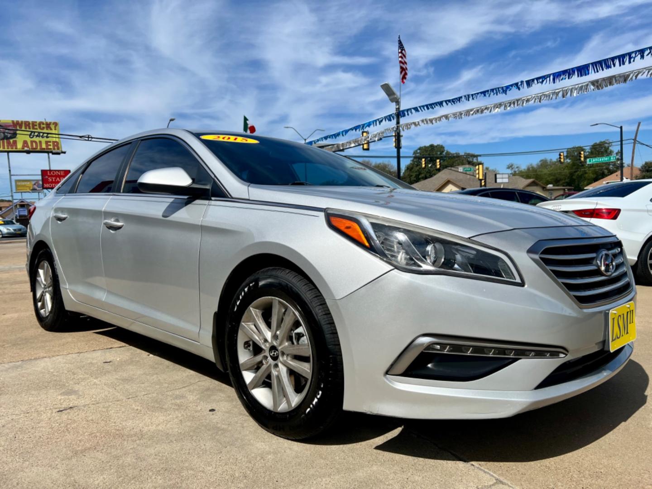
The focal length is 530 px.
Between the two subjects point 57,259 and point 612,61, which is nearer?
point 57,259

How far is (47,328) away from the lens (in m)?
4.37

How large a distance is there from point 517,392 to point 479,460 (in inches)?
16.8

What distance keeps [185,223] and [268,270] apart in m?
0.74

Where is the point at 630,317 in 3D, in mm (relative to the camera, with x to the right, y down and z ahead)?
(1382, 332, 2393)

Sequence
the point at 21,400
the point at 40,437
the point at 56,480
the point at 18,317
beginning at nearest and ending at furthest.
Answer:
1. the point at 56,480
2. the point at 40,437
3. the point at 21,400
4. the point at 18,317

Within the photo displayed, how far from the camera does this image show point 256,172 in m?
2.98

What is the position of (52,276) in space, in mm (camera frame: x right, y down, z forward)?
(-2182, 259, 4203)

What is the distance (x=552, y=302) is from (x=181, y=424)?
1.77 m

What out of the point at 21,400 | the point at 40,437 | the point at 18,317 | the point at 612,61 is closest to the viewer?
the point at 40,437

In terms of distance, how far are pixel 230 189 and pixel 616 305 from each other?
1.91 meters

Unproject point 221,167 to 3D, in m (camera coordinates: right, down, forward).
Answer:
(-0.57, -0.42, 2.90)

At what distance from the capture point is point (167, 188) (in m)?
2.81

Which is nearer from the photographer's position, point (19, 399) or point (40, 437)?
point (40, 437)

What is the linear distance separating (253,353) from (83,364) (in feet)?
5.29

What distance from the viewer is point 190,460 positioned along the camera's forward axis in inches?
85.7

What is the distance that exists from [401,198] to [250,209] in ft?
2.47

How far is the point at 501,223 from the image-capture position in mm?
2225

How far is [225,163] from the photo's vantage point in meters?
2.94

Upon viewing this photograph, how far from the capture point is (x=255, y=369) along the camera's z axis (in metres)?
2.49

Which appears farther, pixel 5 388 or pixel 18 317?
pixel 18 317

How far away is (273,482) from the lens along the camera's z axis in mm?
1994

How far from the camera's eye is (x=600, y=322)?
2.12 metres
